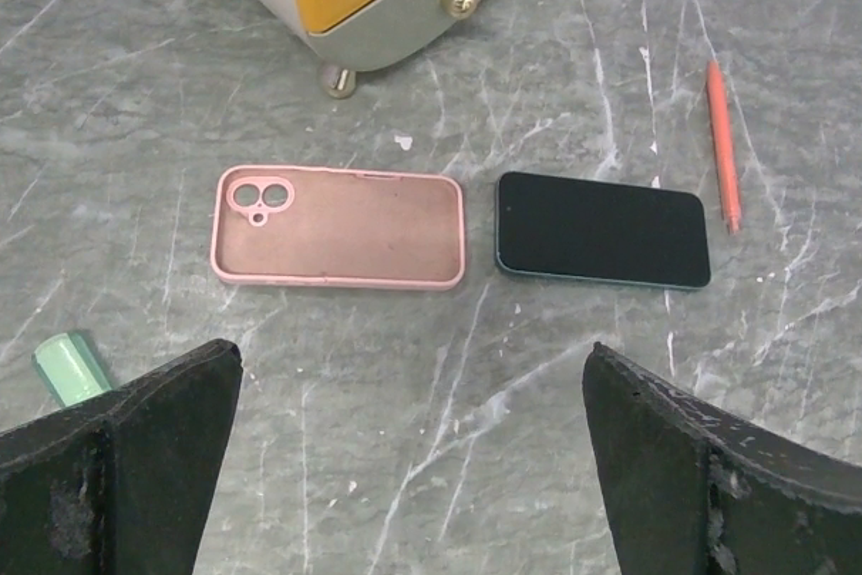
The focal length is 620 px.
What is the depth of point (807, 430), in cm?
38.5
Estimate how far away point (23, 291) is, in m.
0.349
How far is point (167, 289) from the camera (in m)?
0.360
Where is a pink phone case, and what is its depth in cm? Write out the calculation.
Position in the image: (317, 227)
Edge pixels: (213, 223), (465, 231)
Apparent size = √((465 − 213)² + (231 − 223)²) = 252 px
True size ≈ 15.6 cm
Depth = focal length × true size ÷ apparent size = 620 × 15.6 ÷ 252 = 38.4 cm
